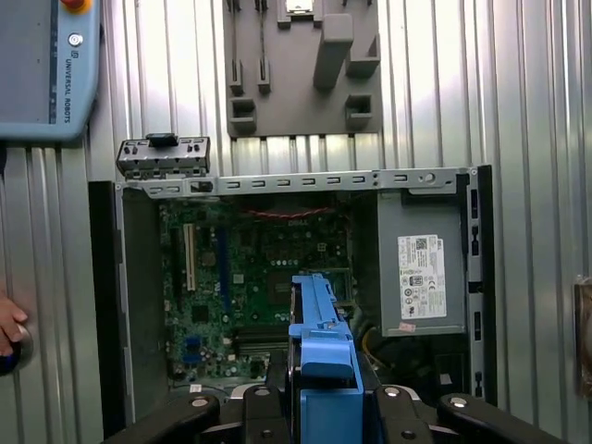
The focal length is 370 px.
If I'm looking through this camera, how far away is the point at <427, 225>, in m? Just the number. 0.339
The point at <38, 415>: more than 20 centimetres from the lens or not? Yep.
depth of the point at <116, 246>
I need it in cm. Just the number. 32.7
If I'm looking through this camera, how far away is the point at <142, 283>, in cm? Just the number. 38.4
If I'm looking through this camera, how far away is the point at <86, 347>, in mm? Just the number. 497
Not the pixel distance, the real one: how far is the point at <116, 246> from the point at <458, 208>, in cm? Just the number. 31.4
